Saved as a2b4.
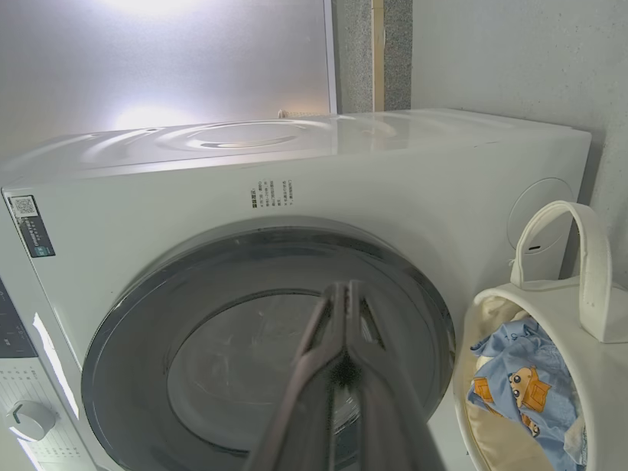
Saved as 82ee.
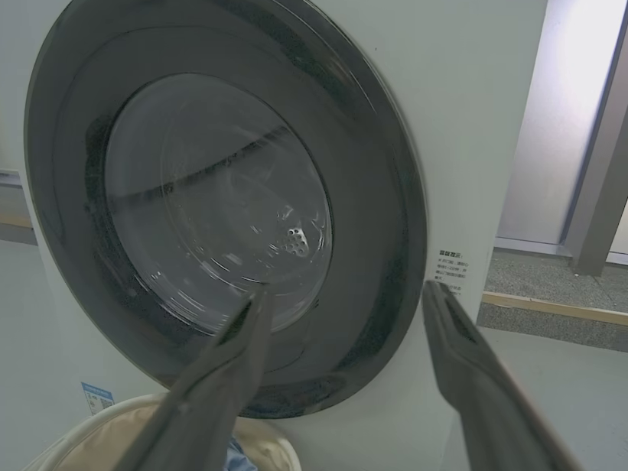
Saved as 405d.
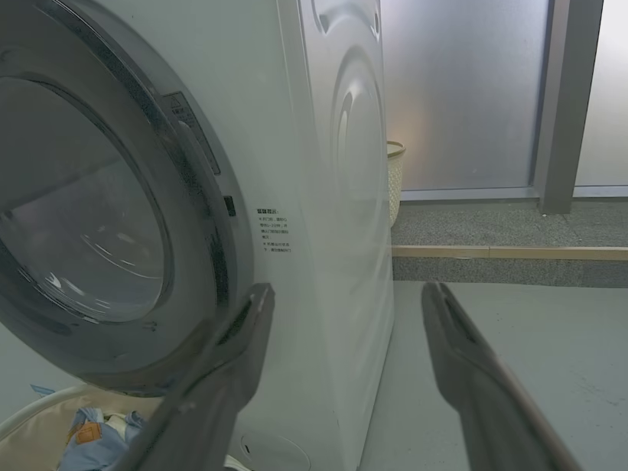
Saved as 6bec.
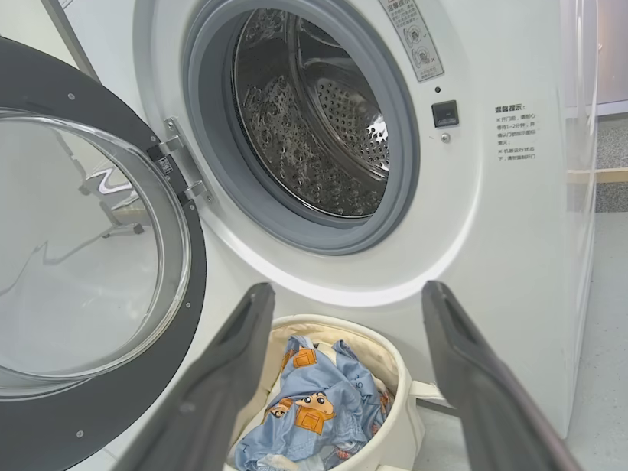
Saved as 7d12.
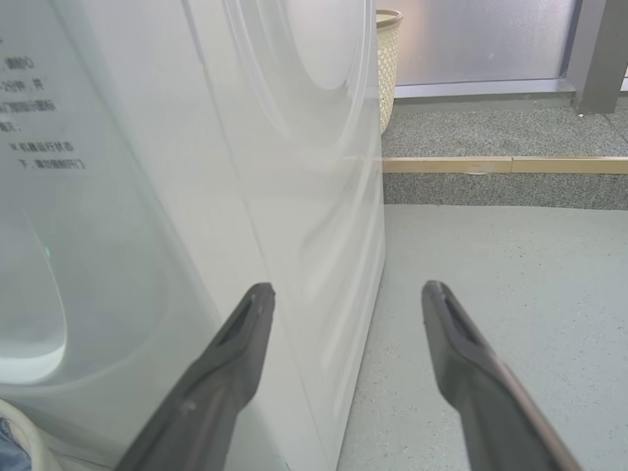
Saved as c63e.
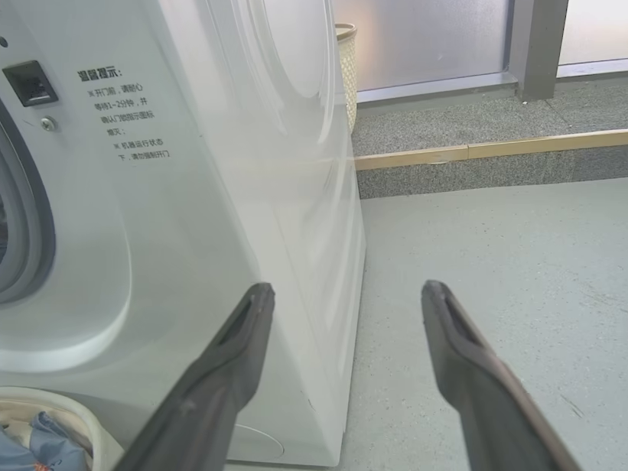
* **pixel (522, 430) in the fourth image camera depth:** 2.2 inches
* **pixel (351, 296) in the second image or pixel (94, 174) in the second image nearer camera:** Pixel (351, 296) in the second image
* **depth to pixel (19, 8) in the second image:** 17.0 inches
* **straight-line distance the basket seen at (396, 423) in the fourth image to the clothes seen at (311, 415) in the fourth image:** 4.0 inches
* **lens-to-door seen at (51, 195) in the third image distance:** 20.1 inches
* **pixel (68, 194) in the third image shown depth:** 19.6 inches
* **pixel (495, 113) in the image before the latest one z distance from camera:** 35.1 inches
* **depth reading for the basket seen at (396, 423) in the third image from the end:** 15.2 inches
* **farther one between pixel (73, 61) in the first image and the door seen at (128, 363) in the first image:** Pixel (73, 61) in the first image
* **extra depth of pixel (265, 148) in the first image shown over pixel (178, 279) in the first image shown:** 3.3 inches
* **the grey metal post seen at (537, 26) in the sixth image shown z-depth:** 33.3 inches
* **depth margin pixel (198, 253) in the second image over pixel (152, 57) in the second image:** 4.9 inches
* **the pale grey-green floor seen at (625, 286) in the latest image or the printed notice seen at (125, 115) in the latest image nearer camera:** The printed notice
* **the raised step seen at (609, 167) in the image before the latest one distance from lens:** 26.8 inches
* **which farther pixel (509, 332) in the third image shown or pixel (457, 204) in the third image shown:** Pixel (457, 204) in the third image shown
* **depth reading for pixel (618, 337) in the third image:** 30.0 inches
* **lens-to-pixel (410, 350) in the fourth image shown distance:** 20.7 inches
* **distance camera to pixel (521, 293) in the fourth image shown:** 14.5 inches
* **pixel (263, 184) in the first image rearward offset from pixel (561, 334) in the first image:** 3.6 inches
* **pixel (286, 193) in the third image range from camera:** 14.0 inches
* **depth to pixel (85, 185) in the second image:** 19.3 inches
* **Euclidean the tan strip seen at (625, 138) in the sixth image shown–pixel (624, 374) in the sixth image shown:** 21.9 inches
